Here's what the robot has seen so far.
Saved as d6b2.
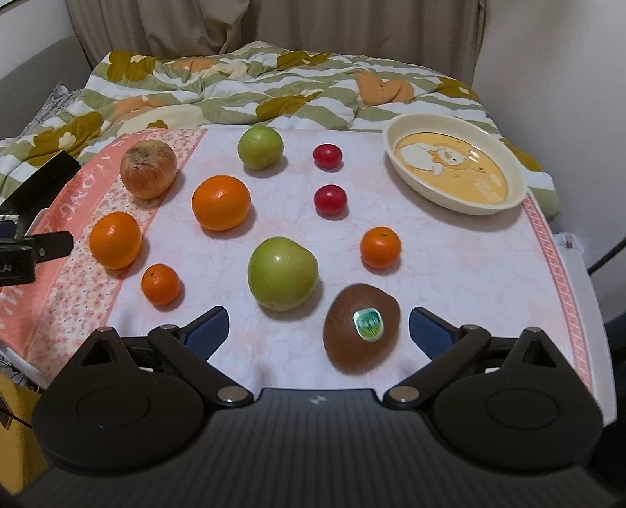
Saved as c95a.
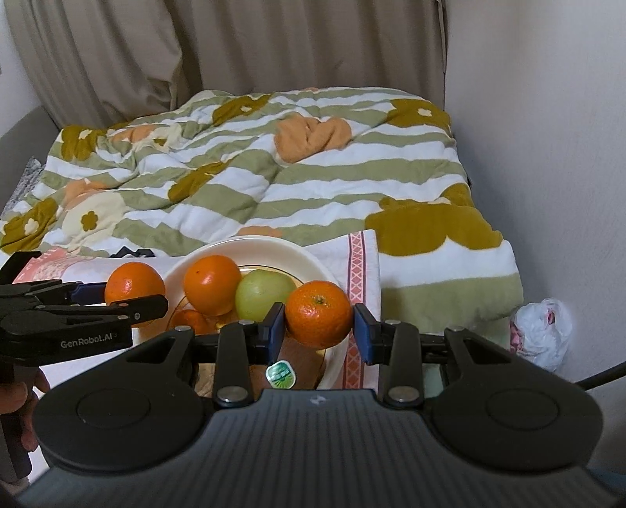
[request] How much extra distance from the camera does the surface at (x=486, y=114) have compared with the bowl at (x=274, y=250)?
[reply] Approximately 42.6 centimetres.
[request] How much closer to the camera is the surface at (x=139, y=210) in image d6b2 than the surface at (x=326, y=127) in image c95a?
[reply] 48.3 centimetres.
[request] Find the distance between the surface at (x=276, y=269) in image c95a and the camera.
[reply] Approximately 29.7 centimetres.
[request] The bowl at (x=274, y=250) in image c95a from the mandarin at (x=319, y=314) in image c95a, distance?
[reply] Approximately 17.0 centimetres.
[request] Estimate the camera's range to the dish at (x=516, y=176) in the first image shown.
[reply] Approximately 32.1 centimetres.
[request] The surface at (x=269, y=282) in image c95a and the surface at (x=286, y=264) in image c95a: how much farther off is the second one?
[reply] Approximately 5.3 centimetres.
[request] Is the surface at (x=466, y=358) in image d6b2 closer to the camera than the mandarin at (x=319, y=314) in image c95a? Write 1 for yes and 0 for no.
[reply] 1
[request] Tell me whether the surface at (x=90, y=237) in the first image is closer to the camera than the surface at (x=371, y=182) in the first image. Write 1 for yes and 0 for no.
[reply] 1
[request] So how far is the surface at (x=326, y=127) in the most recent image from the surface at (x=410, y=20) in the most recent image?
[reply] Approximately 69.6 centimetres.
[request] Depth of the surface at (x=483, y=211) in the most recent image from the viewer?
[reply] Approximately 85.6 centimetres.
